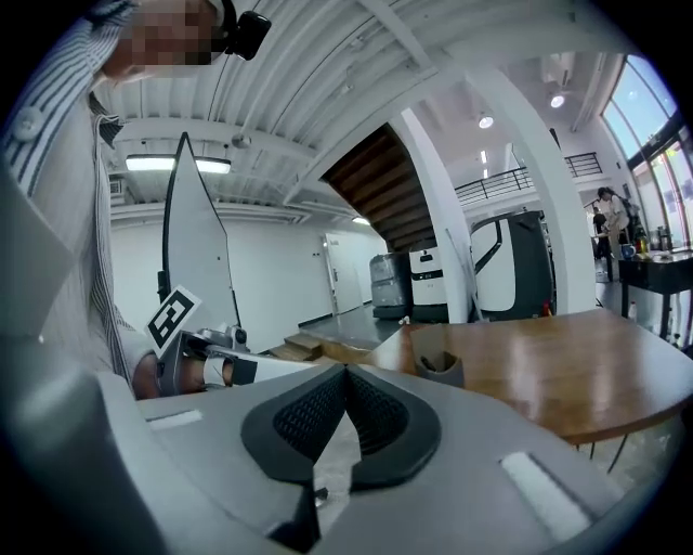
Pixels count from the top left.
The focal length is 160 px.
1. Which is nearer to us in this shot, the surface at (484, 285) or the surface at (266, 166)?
surface at (484, 285)
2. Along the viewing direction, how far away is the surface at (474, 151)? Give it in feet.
12.5
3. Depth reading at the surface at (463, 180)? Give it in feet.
15.4
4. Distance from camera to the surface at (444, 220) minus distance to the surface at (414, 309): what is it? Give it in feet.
-3.0
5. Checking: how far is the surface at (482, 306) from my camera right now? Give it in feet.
4.1
